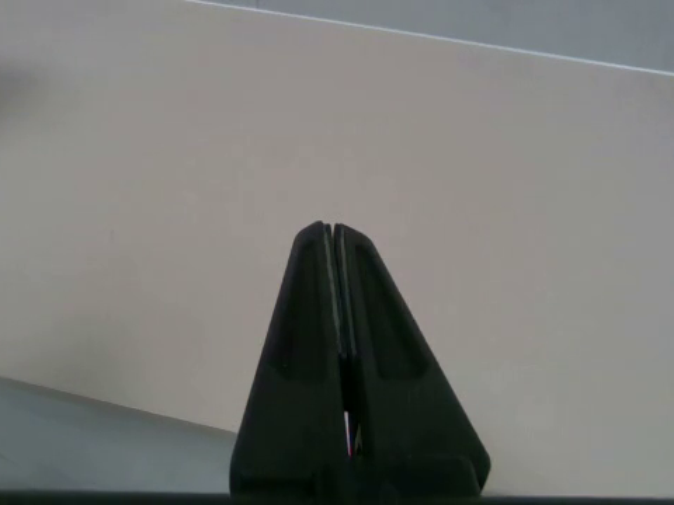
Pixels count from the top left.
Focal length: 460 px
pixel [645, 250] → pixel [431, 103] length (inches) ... 10.4
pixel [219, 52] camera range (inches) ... 23.4
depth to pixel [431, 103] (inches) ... 21.6
